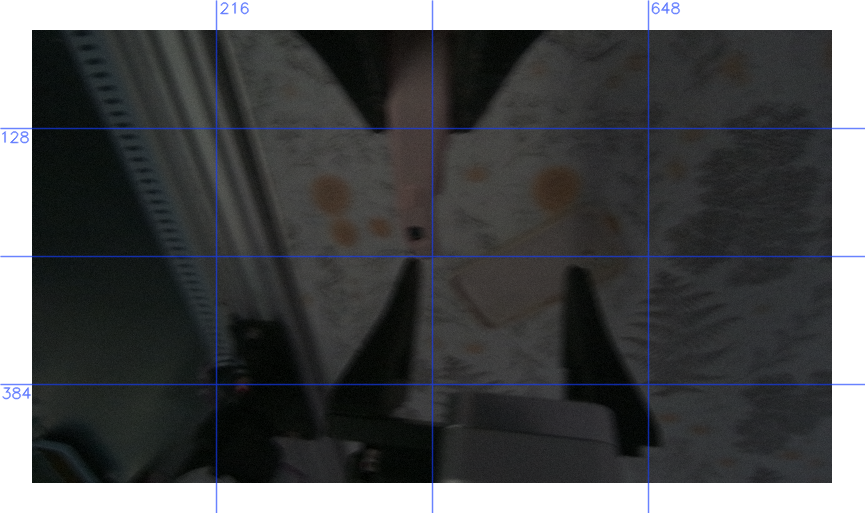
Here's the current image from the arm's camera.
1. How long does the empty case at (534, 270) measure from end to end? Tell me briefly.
Measured end to end, the empty case at (534, 270) is approximately 15.2 cm.
